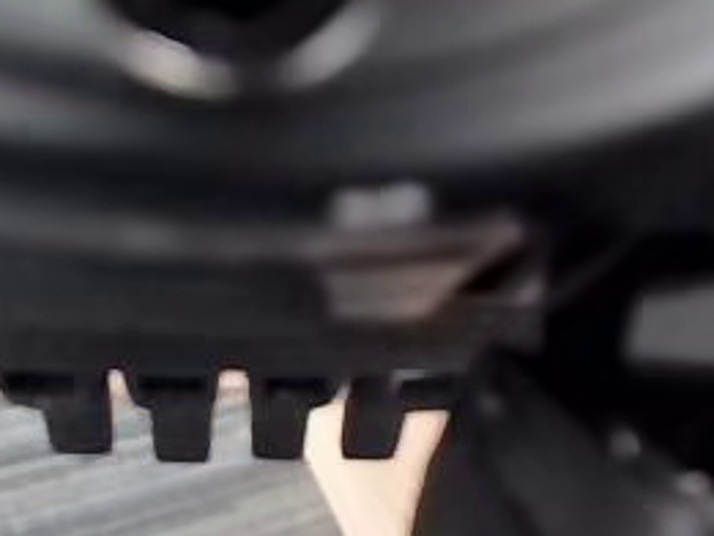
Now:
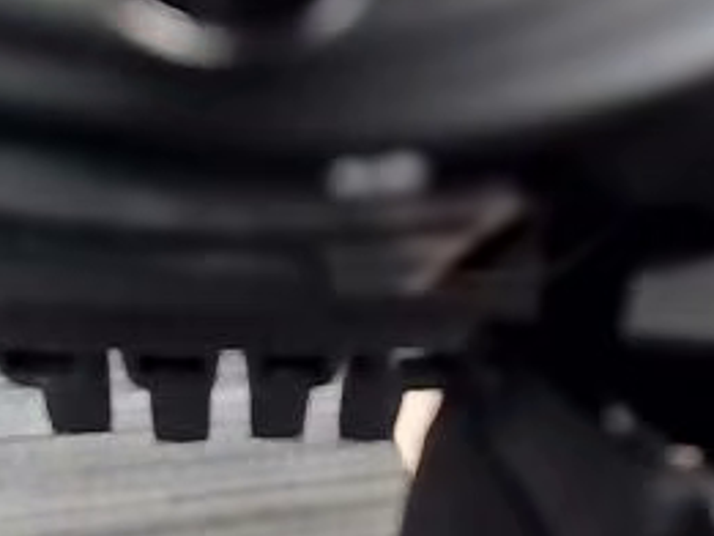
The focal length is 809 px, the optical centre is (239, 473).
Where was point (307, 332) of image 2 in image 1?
on the gripper
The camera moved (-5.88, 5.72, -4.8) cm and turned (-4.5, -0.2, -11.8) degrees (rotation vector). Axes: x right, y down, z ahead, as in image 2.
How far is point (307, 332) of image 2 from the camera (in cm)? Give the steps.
Same point in image 1: it moves with the camera, so can't triangulate
Depth ~ 6.6 cm
